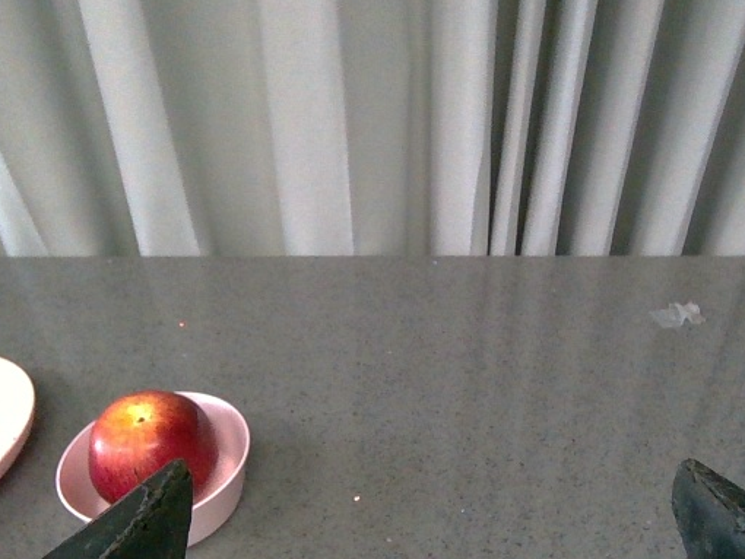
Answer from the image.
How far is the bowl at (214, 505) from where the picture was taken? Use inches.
Approximately 14.3 inches
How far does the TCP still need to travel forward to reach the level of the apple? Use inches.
Approximately 7.9 inches
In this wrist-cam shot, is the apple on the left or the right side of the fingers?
Left
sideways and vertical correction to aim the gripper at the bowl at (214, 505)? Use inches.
4.6 inches left / 7.9 inches down
